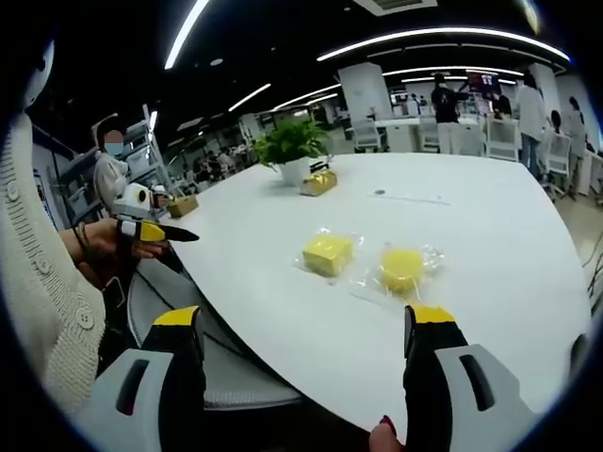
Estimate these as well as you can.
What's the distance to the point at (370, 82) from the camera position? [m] 4.33
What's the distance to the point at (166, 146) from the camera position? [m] 4.49
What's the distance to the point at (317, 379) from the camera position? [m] 0.21
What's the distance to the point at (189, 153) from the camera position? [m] 4.98
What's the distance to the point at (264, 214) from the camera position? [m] 0.79
